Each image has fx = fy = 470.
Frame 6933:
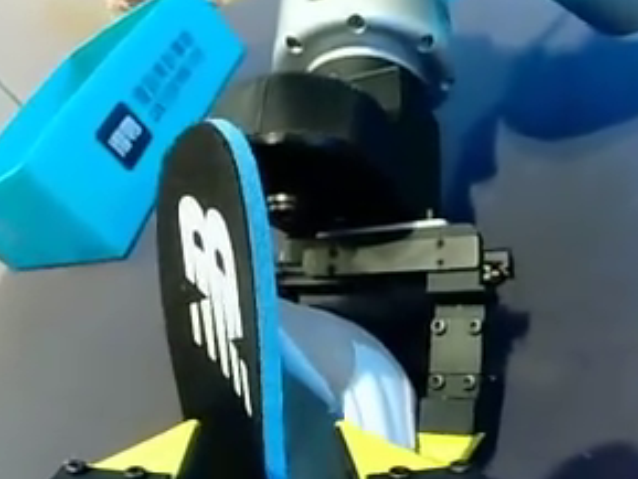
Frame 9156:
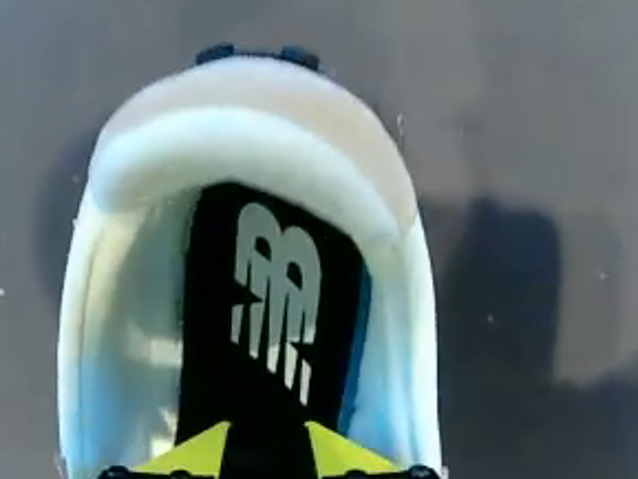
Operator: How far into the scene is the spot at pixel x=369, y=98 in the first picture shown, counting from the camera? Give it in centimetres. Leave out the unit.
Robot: 15.4
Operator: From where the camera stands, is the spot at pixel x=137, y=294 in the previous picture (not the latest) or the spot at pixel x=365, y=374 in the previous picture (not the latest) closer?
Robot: spot at pixel x=365, y=374 in the previous picture (not the latest)
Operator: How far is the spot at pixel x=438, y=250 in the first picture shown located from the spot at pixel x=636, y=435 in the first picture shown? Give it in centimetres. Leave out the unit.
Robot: 12.4
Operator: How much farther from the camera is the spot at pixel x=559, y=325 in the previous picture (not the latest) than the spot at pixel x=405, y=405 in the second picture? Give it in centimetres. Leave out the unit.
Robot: 10.5
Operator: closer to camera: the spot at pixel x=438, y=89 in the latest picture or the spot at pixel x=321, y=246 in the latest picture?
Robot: spot at pixel x=321, y=246 in the latest picture
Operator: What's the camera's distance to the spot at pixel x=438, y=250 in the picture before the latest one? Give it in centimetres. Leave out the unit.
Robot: 16.7
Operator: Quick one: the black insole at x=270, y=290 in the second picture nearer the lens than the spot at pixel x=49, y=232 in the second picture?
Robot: yes
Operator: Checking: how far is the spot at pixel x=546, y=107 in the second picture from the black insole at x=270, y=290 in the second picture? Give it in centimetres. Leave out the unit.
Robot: 14.8
